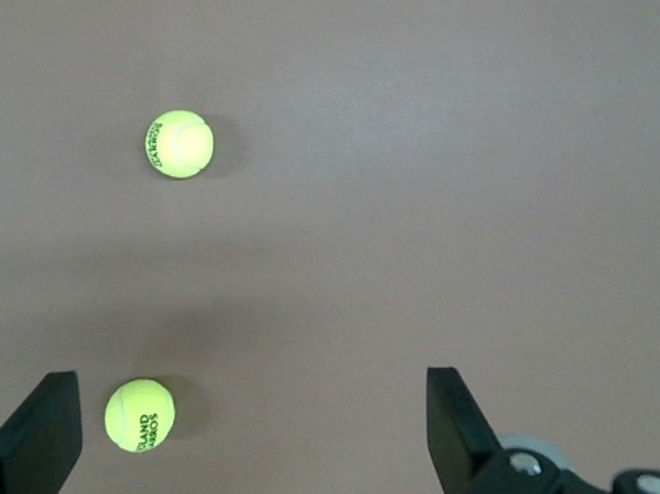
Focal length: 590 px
Prompt: teleop here, will the tennis ball at (139, 417) fit between the pads at 5 cm open?
Response: no

Prompt: How far back from the lens is the tennis ball at (139, 417) in cm? Just the number.
Response: 56.0

